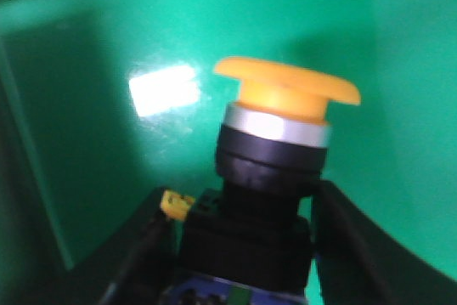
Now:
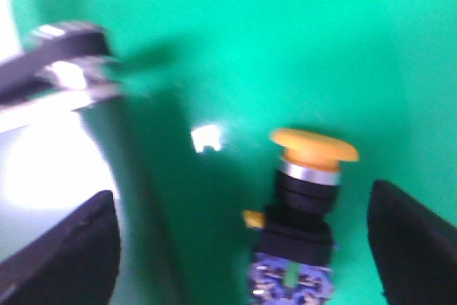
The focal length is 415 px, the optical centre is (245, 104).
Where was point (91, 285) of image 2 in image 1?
on the gripper
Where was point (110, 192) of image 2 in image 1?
on the gripper
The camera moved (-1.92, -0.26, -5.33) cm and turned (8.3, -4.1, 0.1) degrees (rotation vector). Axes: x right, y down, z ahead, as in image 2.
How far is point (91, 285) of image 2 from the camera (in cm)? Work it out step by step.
Same point in image 1: it moves with the camera, so can't triangulate
Depth by eye: about 9.5 cm
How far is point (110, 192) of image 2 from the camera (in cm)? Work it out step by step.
Same point in image 1: it moves with the camera, so can't triangulate
Depth by eye: about 11.0 cm
